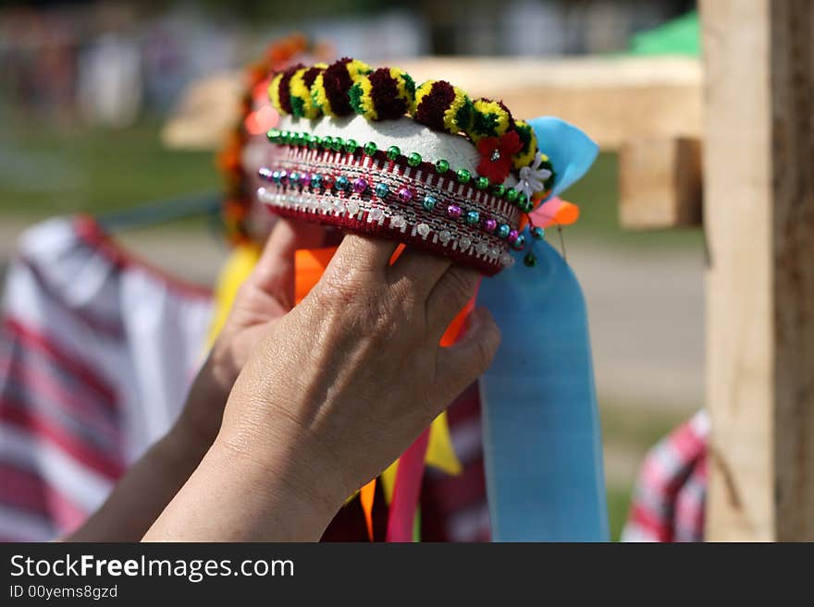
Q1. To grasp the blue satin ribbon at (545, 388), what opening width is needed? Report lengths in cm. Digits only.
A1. 8.6

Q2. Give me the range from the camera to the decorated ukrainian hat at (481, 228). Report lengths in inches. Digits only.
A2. 40.7

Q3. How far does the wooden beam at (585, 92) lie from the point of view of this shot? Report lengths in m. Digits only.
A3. 1.492

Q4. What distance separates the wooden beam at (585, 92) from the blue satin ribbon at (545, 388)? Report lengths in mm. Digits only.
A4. 413

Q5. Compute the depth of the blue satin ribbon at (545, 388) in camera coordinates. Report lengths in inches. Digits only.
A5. 46.7

